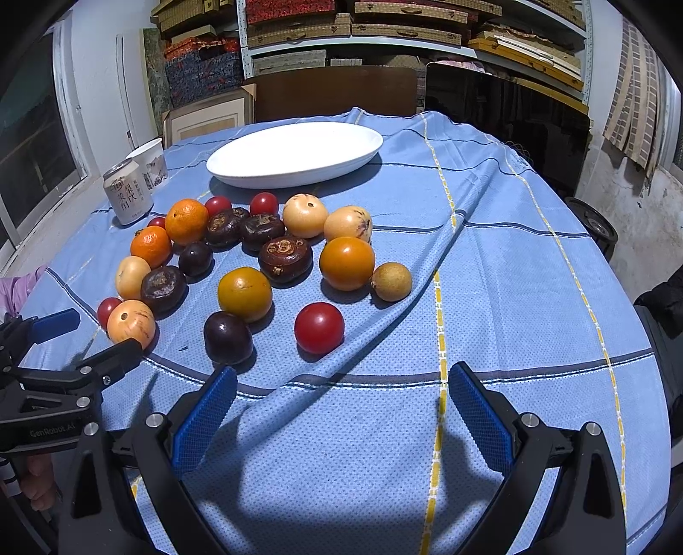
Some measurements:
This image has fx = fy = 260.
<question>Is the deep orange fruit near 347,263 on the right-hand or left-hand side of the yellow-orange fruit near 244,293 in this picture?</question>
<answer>right</answer>
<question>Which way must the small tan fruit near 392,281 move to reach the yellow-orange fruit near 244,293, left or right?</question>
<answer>left</answer>
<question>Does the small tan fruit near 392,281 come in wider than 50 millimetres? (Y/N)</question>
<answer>N</answer>
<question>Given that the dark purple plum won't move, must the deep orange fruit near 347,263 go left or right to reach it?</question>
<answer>left</answer>
